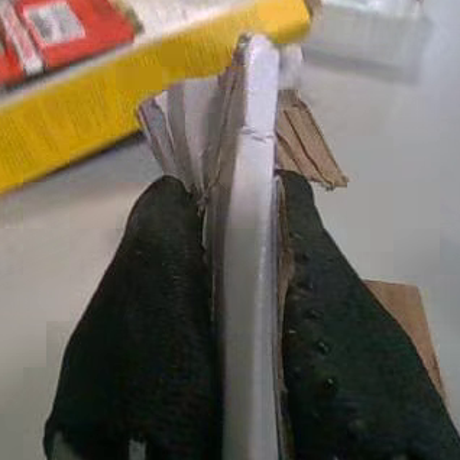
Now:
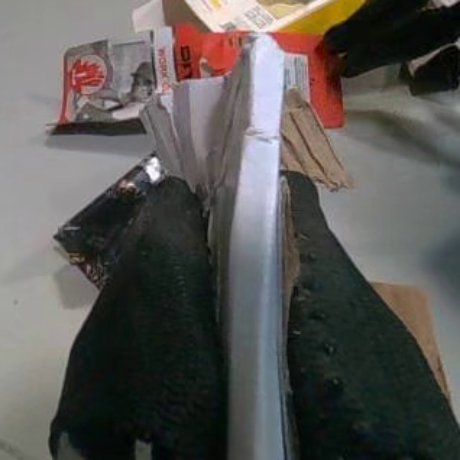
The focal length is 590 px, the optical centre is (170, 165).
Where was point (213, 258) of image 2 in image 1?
on the gripper
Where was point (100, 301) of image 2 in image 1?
on the gripper
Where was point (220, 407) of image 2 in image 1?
on the gripper
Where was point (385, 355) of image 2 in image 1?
on the gripper
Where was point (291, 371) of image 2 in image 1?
on the gripper
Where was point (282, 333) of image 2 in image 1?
on the gripper
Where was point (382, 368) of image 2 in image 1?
on the gripper
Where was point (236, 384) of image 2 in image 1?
on the gripper
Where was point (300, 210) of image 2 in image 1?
on the gripper
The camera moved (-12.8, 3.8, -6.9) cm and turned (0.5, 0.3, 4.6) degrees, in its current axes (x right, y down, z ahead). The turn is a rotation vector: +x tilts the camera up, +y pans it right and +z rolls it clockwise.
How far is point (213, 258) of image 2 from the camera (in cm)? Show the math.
Same point in image 1: it moves with the camera, so can't triangulate
Estimated depth ~ 7.6 cm
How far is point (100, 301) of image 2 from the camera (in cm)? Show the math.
Same point in image 1: it moves with the camera, so can't triangulate
Estimated depth ~ 7.0 cm
